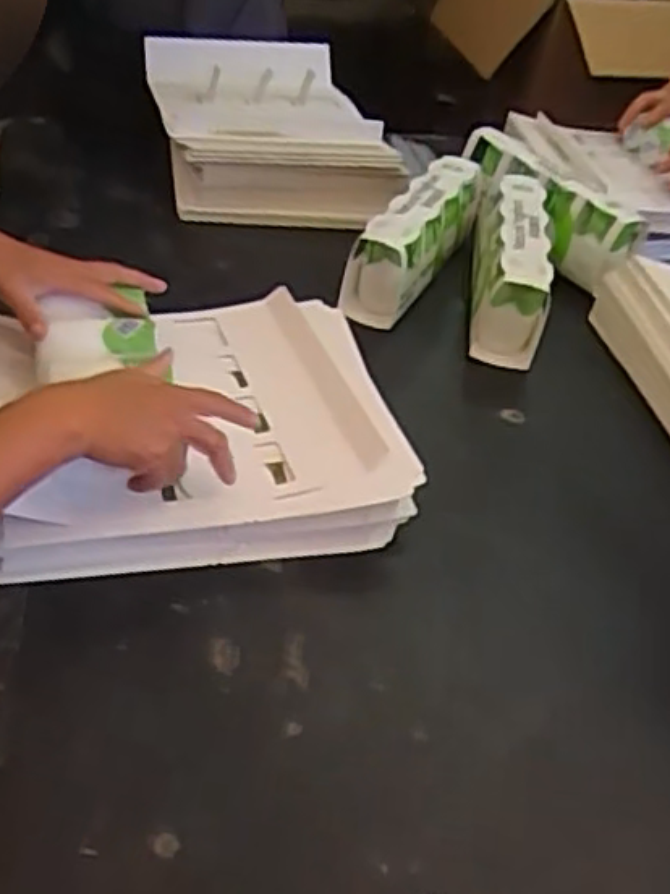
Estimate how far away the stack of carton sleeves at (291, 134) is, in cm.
132.8
